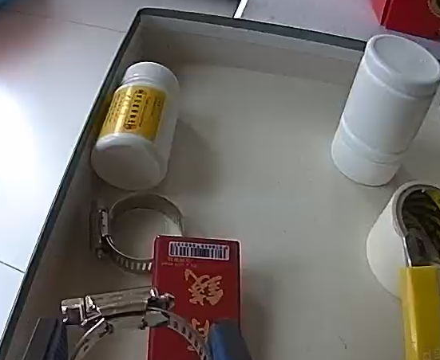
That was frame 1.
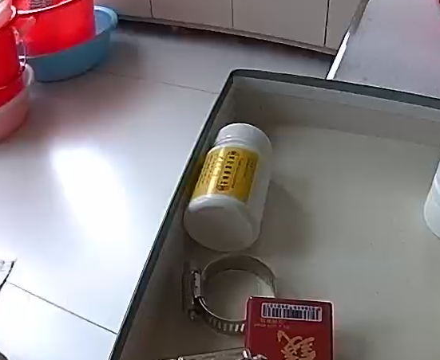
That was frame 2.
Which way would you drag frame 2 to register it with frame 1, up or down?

up

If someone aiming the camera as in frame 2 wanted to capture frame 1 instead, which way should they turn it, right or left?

right

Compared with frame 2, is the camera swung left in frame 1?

no

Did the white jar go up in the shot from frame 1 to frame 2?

no

